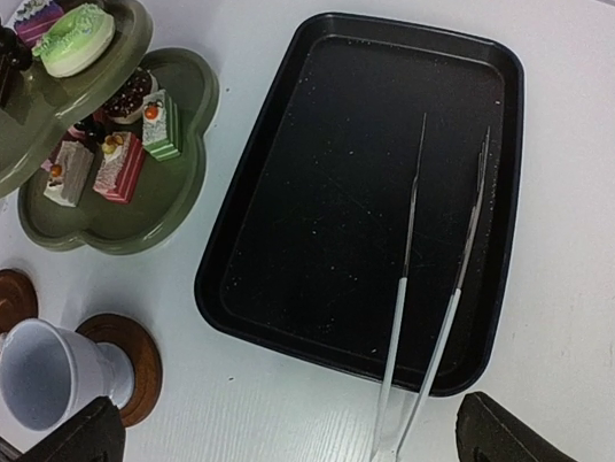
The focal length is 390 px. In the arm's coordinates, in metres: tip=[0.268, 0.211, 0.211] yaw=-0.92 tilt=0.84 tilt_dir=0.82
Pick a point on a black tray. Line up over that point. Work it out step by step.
Black tray: at (311, 189)
Going straight down, the gripper lands at: (340, 384)
Gap right in the image ≈ -0.018 m
Gap up in the image ≈ 0.168 m
Image right, in the arm's axes = (cos(yaw), sin(yaw)) = (cos(-0.92), sin(-0.92)) = (0.606, -0.796)
Image up, in the arm's axes = (-sin(yaw), cos(yaw)) = (0.796, 0.606)
Move = gap right × image right + gap up × image up = -0.018 × (0.606, -0.796) + 0.168 × (0.796, 0.606) = (0.123, 0.116) m
New position = tip + move = (0.268, 0.211) + (0.123, 0.116) = (0.391, 0.327) m
Distance to move = √(0.123² + 0.116²) = 0.169 m
Lined up already (within 0.02 m)? 0.169 ≥ 0.02, so no
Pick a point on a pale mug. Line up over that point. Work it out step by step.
Pale mug: at (43, 372)
Going straight down, the gripper lands at: (340, 384)
Gap right in the image ≈ -0.236 m
Gap up in the image ≈ -0.003 m
Image right, in the arm's axes = (cos(yaw), sin(yaw)) = (cos(-0.92), sin(-0.92)) = (0.606, -0.796)
Image up, in the arm's axes = (-sin(yaw), cos(yaw)) = (0.796, 0.606)
Move = gap right × image right + gap up × image up = -0.236 × (0.606, -0.796) + (-0.003) × (0.796, 0.606) = (-0.145, 0.186) m
New position = tip + move = (0.268, 0.211) + (-0.145, 0.186) = (0.123, 0.397) m
Distance to move = √((-0.145)² + 0.186²) = 0.236 m
Lined up already (within 0.02 m)? 0.236 ≥ 0.02, so no
